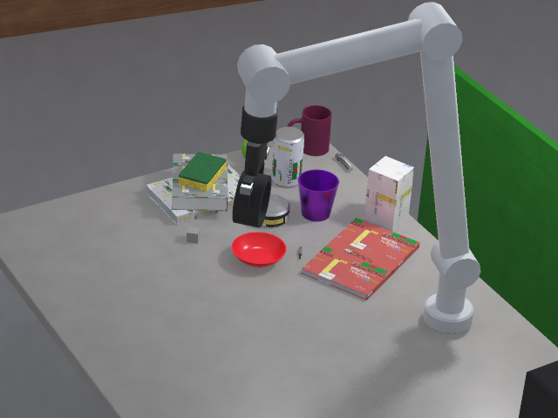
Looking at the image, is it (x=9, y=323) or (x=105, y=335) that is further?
(x=9, y=323)

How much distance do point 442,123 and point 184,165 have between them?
0.801m

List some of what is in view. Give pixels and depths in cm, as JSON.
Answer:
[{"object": "box", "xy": [389, 192], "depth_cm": 353.3}]

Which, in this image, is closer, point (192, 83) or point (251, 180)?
point (251, 180)

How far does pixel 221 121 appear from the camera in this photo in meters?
5.614

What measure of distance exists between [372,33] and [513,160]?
1.031 m

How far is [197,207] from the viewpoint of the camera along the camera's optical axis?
3.561 metres

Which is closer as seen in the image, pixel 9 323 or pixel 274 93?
pixel 274 93

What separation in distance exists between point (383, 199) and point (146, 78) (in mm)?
2411

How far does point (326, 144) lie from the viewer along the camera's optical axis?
3.803 meters

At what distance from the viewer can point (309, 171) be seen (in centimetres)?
360.0

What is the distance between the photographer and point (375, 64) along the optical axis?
5.993m

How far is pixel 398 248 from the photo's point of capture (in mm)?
3501

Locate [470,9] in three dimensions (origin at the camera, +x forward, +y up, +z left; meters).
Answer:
(6.393, 0.761, -0.728)

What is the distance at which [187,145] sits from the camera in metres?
5.476

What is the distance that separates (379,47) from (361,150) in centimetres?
262.3

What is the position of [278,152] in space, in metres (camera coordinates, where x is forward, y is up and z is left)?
(3.648, 0.122, 0.001)

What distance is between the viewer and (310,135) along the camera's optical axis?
377.9 cm
